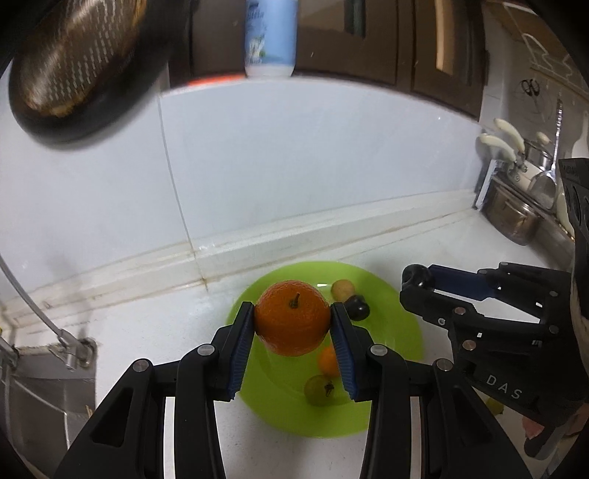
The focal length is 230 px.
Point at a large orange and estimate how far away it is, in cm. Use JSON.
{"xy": [291, 315], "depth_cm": 10.0}
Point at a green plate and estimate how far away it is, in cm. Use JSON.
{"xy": [275, 380], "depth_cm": 19.5}
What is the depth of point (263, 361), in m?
0.209
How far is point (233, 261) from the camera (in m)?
0.302
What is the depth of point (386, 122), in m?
0.267
